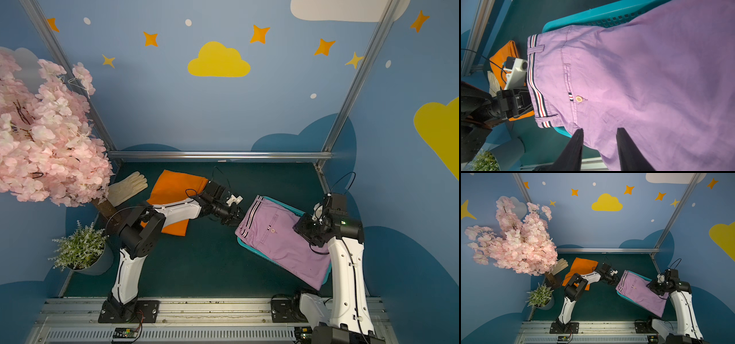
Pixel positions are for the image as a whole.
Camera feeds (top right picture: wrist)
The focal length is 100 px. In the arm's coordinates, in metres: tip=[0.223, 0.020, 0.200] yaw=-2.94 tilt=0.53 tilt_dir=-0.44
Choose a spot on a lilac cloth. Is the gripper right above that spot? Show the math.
Lilac cloth: at (624, 74)
Going straight down, the gripper lands at: (617, 108)
Gap right in the picture ≈ 0.008 m
Gap up in the picture ≈ 0.055 m
Picture right, in the arm's axes = (cos(yaw), sin(yaw)) = (cos(-2.94), sin(-2.94)) = (-0.980, -0.200)
Picture up, in the arm's axes = (-sin(yaw), cos(yaw)) = (0.200, -0.980)
Move = gap right × picture right + gap up × picture up = 0.008 × (-0.980, -0.200) + 0.055 × (0.200, -0.980) = (0.003, -0.055) m
Target = tip + move = (0.223, 0.020) + (0.003, -0.055) = (0.226, -0.035) m
Distance to move = √(0.003² + (-0.055)²) = 0.055 m
Lined up (within 0.02 m)? 0.055 ≥ 0.02, so no
